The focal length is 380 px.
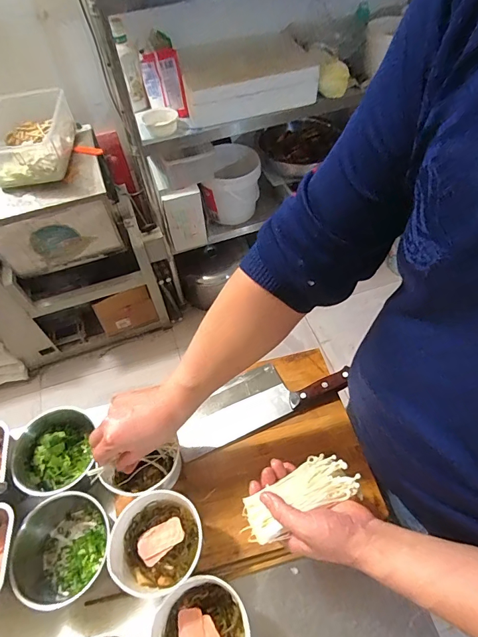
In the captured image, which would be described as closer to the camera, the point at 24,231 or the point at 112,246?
the point at 24,231

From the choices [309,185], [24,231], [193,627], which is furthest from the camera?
[24,231]

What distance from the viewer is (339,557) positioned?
1.360 ft

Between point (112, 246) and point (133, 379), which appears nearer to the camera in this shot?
point (112, 246)

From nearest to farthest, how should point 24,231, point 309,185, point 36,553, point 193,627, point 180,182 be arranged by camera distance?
1. point 309,185
2. point 193,627
3. point 36,553
4. point 24,231
5. point 180,182

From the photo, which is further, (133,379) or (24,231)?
(133,379)

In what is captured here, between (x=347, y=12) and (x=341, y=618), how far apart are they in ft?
5.944

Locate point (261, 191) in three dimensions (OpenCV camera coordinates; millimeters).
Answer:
(93, -517, 1549)

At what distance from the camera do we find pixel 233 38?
1.357m

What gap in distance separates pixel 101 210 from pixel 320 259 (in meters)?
1.054

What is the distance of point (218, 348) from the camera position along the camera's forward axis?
1.537ft

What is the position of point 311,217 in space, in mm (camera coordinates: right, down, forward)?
(68, -95, 359)

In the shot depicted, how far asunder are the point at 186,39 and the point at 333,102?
0.549 meters

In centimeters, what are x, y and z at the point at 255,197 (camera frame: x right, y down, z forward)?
(6.6, -49.3, 154.8)

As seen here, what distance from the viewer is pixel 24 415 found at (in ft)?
5.071

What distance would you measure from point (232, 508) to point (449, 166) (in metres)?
0.541

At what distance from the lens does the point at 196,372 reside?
48.3cm

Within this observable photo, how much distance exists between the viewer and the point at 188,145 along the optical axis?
127.0cm

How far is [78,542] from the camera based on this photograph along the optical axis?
1.896ft

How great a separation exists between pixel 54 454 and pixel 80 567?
0.553 ft

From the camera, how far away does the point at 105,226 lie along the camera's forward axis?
1.312 meters

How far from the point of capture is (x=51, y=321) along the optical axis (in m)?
1.666

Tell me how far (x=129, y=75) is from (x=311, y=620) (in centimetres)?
147.3
